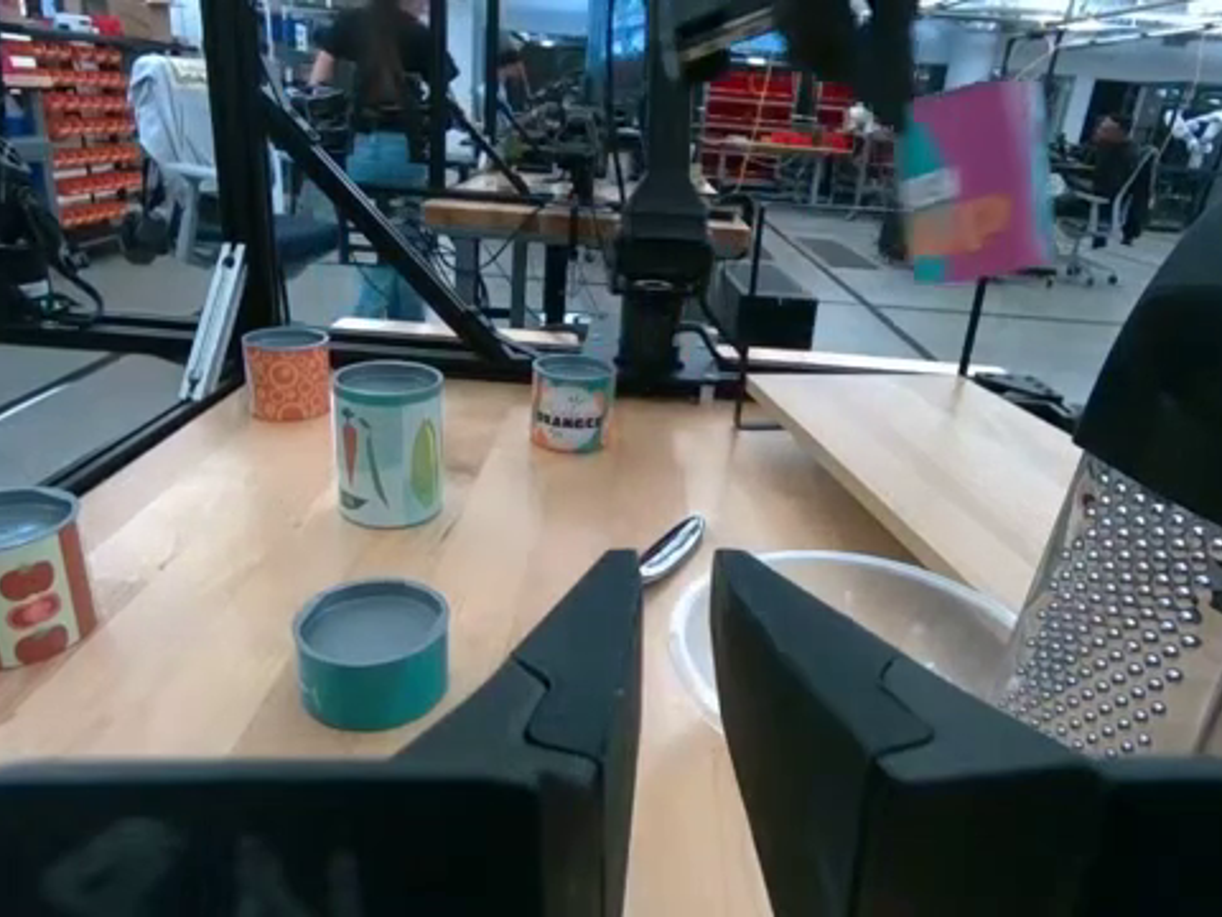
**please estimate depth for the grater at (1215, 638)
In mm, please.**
The depth is 170 mm.

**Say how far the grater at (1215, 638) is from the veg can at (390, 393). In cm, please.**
roughly 39.4 cm

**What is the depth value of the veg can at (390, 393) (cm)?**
46.7 cm from the camera.

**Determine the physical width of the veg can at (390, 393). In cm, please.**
Probably around 5.9 cm.

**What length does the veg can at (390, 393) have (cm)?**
It's about 10.2 cm long.

